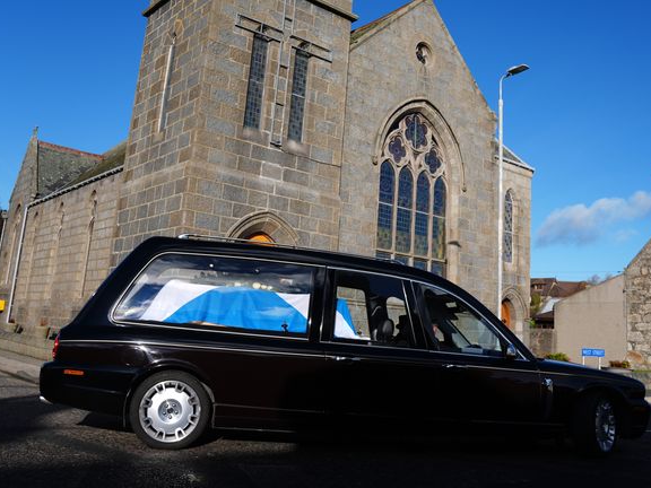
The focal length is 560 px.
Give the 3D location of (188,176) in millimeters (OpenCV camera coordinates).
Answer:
(-2995, -1469, 12263)

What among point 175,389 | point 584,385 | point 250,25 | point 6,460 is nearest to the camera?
point 6,460

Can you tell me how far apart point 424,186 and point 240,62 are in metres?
7.33

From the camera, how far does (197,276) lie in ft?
17.6

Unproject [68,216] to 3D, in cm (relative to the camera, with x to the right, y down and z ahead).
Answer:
(-1037, -112, 2274)

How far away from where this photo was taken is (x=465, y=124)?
18.9 metres

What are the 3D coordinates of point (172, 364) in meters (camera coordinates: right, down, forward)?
(-1.34, 1.05, 4.93)

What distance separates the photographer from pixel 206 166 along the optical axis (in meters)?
12.5

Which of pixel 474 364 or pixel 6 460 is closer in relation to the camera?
pixel 6 460

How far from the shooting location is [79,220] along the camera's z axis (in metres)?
21.8

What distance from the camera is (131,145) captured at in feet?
49.3

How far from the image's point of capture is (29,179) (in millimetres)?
28749

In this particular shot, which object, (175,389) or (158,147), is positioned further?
(158,147)

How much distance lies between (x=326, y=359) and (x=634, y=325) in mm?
23809

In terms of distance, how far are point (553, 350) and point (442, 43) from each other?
1314 centimetres

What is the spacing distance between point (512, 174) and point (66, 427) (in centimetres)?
1908

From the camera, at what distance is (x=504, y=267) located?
20331 mm

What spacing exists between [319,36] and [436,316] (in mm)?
11191

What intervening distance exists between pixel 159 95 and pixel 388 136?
6.74 meters

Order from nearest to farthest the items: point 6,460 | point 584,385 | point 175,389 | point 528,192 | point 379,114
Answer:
point 6,460
point 175,389
point 584,385
point 379,114
point 528,192

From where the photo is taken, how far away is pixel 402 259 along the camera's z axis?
16937 millimetres

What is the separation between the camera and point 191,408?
494 centimetres

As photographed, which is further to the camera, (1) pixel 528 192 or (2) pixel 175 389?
(1) pixel 528 192
